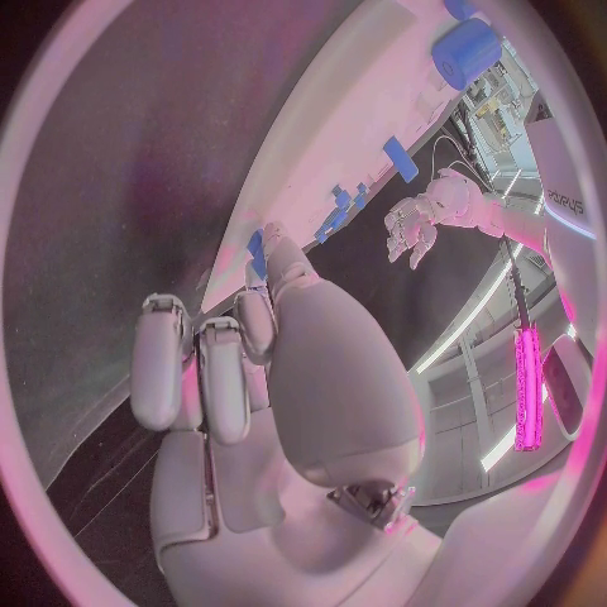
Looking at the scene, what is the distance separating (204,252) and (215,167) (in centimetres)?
5.1

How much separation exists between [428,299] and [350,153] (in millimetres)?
1316

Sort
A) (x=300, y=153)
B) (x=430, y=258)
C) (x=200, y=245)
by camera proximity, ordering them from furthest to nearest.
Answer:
(x=430, y=258)
(x=200, y=245)
(x=300, y=153)

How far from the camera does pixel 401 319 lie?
111.5 cm

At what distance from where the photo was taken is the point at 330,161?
85 millimetres

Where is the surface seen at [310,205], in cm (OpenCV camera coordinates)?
(1.0, -6.4, 13.0)

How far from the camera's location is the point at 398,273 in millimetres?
1036

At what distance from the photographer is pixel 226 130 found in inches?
1.85

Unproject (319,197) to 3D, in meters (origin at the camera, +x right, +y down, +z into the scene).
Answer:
(0.017, -0.068, 0.127)

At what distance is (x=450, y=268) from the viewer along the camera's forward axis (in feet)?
3.096

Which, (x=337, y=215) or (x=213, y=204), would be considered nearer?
(x=213, y=204)

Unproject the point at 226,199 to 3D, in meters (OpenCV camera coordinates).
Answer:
(-0.037, -0.043, 0.078)

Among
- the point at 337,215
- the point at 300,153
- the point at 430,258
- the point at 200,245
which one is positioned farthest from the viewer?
the point at 430,258

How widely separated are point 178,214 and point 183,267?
0.037 metres

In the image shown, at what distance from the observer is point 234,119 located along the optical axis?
0.148ft

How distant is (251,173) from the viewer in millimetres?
74

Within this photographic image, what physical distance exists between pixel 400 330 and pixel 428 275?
38.7 cm

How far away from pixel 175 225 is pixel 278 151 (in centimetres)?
5.4

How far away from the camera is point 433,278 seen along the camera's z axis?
3.262 feet

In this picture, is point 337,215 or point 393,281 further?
point 393,281

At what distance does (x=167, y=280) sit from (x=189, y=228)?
0.107 feet

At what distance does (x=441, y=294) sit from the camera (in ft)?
3.302

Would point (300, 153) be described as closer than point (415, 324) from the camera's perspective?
Yes
